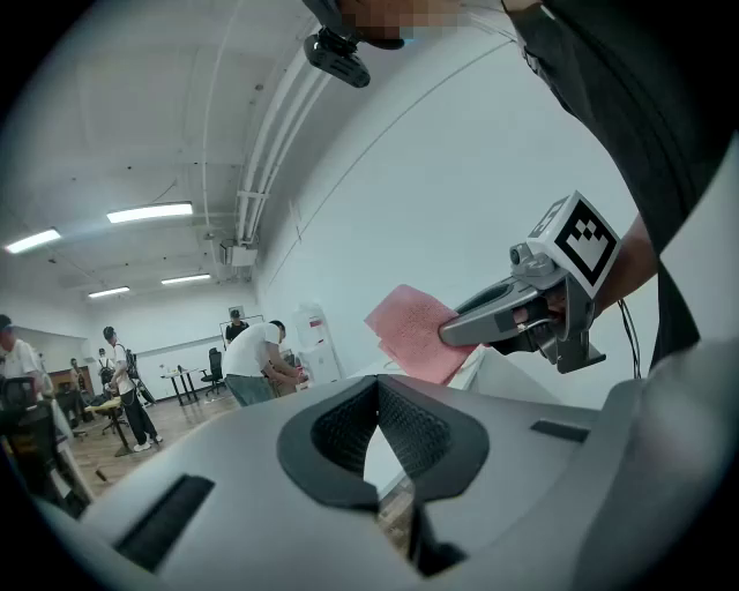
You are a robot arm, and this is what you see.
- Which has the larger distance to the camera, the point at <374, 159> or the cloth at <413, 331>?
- the point at <374, 159>
